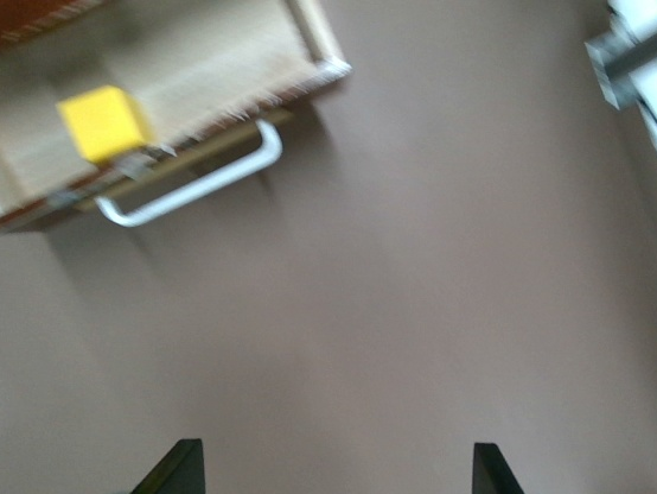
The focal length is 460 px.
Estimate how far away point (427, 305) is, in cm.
59.9
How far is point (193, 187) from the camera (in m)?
0.42
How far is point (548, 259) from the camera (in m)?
0.61
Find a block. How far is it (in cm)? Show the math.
Pixel: (107, 125)
Opposite edges: (92, 90), (118, 154)
Size in pixels = sqrt((118 - 92)^2 + (154 - 90)^2) = 69 px
Physical size ≈ 5.3 cm
Distance from the camera = focal length * physical size / size in pixels = 460 * 5.3 / 69 = 35.3 cm
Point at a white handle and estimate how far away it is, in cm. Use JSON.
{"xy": [268, 153], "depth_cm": 42.0}
